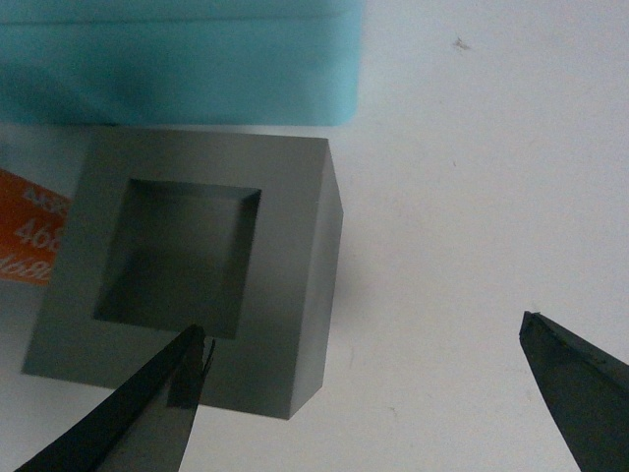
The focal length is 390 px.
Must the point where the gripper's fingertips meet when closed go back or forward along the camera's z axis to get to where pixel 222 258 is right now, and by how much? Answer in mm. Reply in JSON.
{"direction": "forward", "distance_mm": 36}

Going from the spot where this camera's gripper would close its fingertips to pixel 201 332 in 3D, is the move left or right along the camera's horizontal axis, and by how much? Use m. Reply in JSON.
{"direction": "left", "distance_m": 0.036}

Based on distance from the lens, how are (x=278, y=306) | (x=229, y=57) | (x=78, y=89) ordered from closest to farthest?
(x=278, y=306) → (x=229, y=57) → (x=78, y=89)

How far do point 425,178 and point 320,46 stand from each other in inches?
3.64

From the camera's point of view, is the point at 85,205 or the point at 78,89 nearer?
the point at 85,205

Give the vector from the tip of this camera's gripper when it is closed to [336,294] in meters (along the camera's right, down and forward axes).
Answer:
(0.003, 0.005, 0.102)

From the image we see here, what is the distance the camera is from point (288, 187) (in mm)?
132

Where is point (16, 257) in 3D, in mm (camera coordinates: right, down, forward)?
(-124, 7, 160)

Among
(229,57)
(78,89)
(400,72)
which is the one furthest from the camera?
(400,72)

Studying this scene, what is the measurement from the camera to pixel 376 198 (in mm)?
211

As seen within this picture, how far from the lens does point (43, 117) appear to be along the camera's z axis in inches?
9.39

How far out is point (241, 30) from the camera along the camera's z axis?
146 mm

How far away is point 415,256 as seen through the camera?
201 mm

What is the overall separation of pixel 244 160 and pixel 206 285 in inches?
1.78

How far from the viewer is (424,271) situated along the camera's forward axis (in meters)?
0.198

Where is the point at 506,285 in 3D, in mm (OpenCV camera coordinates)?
(94, 22, 191)

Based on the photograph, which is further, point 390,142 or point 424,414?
point 390,142

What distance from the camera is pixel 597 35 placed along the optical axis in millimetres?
215

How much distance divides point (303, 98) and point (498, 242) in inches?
4.75

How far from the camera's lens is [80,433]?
0.214ft

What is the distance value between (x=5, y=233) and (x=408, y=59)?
8.59 inches

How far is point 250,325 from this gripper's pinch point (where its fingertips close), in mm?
35

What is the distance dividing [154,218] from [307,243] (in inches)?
2.38

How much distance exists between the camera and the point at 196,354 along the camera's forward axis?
0.094 meters

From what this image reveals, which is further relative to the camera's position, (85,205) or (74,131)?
(74,131)

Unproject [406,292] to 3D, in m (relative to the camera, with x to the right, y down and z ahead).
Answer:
(0.046, 0.026, 0.197)
